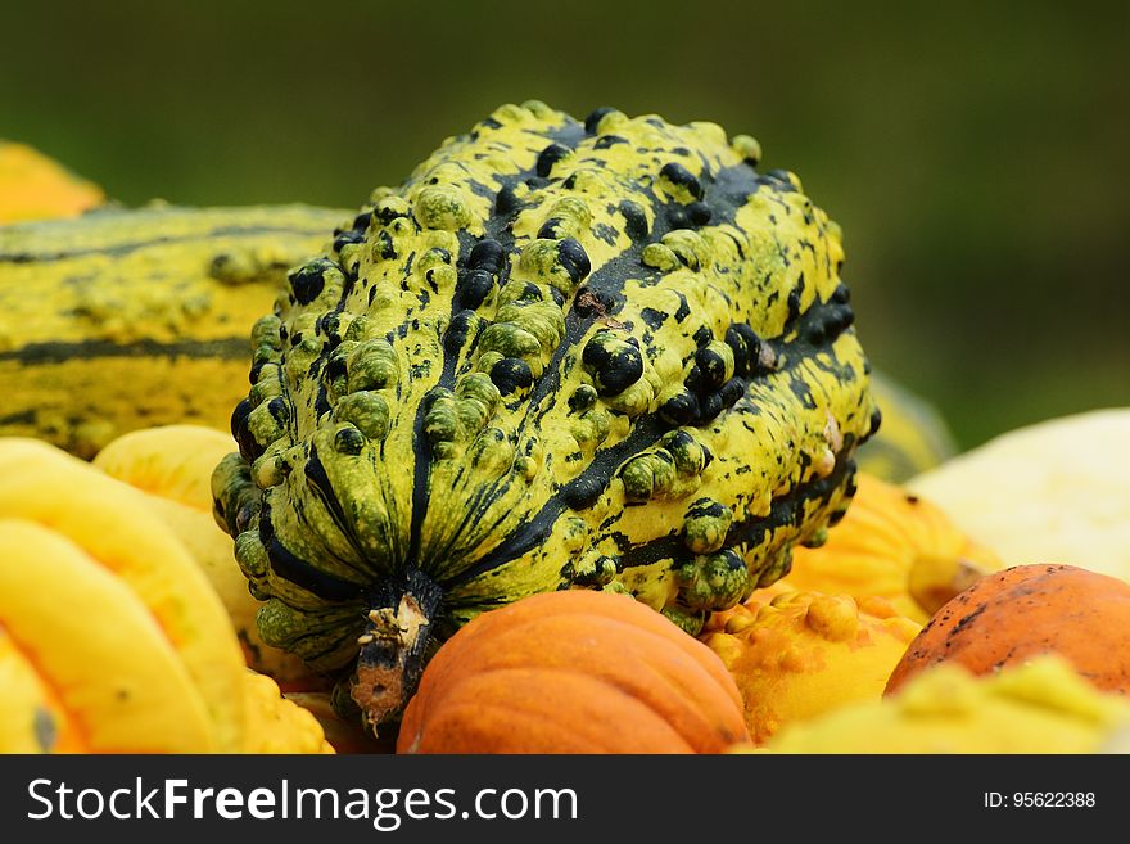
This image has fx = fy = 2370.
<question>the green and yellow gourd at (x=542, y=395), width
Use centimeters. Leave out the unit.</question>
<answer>10.6</answer>
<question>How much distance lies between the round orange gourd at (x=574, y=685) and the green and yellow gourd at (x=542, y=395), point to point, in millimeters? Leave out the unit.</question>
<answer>76</answer>
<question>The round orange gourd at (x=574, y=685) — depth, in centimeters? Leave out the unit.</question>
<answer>39.4</answer>
